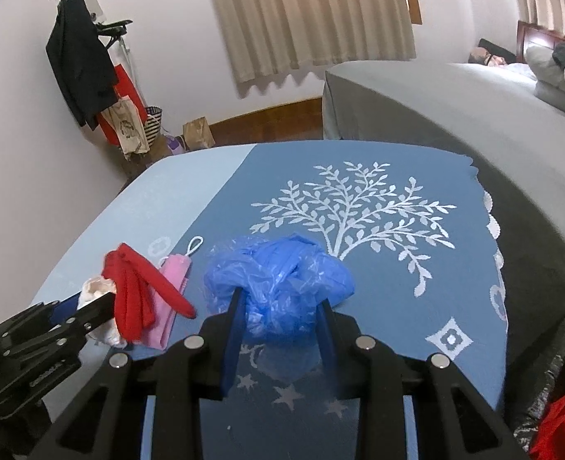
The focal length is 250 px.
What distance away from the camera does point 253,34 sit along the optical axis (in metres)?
1.436

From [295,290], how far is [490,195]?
50.3 centimetres

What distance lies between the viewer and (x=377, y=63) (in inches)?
44.72

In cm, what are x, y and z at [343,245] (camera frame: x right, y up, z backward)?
(5.3, -1.3, -21.2)

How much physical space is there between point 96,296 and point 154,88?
212.1 centimetres

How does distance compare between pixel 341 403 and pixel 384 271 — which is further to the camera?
pixel 384 271

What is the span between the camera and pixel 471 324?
0.425 feet

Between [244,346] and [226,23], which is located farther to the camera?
[226,23]

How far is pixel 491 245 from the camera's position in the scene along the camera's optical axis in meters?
0.174

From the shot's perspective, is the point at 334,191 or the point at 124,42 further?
the point at 124,42

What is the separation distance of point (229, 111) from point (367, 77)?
130.5 centimetres

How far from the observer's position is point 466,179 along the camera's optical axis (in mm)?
238

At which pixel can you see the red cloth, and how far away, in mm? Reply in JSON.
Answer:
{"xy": [134, 289], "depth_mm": 166}

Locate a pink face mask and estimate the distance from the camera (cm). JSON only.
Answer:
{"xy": [161, 318], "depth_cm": 18.3}

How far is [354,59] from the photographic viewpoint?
161.8 cm

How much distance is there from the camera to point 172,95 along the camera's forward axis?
173.0cm

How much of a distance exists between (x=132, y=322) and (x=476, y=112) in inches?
32.96

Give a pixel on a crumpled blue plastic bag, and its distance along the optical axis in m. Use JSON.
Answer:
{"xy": [279, 277], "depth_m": 0.130}

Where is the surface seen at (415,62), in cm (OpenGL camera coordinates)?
(81.2, 102.1, -113.1)

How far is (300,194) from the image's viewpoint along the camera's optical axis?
0.280 meters

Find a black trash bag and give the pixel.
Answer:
[560, 376]
